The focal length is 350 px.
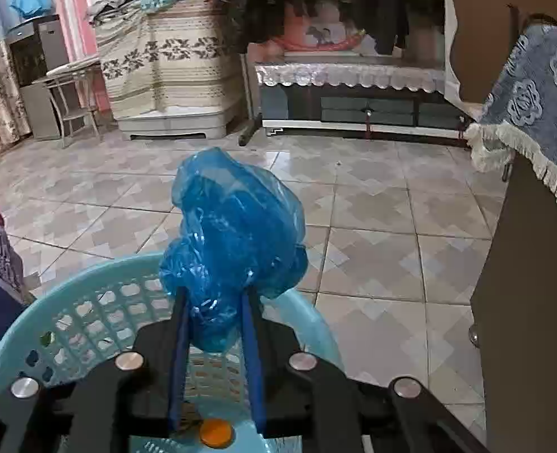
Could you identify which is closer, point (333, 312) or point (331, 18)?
point (333, 312)

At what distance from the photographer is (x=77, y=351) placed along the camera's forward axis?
0.858ft

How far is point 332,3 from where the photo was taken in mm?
1657

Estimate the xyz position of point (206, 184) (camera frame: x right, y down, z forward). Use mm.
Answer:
(-26, -15, 125)

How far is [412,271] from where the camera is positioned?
962 millimetres

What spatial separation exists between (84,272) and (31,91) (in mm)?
2746

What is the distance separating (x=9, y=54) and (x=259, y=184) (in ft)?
10.25

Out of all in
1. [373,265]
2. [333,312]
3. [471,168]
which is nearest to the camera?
[333,312]

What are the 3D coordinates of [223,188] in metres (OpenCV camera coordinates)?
(-0.020, -0.014, 0.125)

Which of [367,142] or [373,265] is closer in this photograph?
[373,265]

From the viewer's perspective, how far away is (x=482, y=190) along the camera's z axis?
1310 millimetres

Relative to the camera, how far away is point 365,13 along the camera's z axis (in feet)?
4.34

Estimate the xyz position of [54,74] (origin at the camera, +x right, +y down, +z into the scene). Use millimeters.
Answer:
(-1422, -988, 1736)

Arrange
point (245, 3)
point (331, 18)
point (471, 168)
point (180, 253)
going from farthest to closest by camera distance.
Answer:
1. point (331, 18)
2. point (471, 168)
3. point (245, 3)
4. point (180, 253)

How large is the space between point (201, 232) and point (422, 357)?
779 millimetres

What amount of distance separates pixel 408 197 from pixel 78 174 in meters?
1.65

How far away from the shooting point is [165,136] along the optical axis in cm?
198.4

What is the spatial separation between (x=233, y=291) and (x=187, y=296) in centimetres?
1.5

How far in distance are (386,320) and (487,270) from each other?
11.36 inches

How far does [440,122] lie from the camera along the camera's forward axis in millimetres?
1643

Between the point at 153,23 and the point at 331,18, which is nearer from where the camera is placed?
the point at 153,23

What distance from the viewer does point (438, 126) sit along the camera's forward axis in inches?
65.11

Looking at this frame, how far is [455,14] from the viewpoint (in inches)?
42.30
